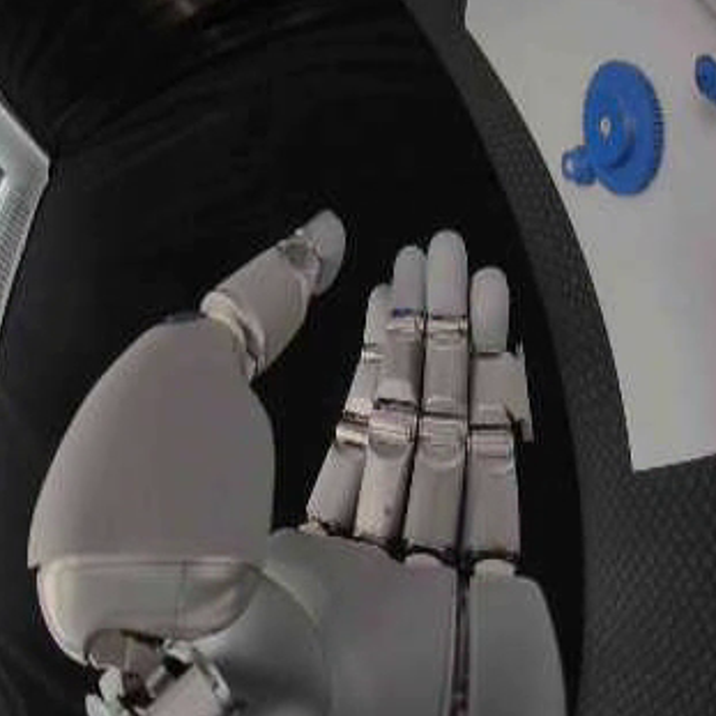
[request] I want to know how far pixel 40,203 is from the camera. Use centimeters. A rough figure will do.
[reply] roughly 94 centimeters
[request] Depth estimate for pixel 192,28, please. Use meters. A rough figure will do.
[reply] roughly 0.83 meters
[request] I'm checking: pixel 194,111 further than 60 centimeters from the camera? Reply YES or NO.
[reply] YES
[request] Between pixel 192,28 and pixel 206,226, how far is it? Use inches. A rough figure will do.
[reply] roughly 31 inches
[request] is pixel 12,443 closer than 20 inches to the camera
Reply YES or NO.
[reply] NO
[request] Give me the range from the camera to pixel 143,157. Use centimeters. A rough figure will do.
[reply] roughly 86 centimeters
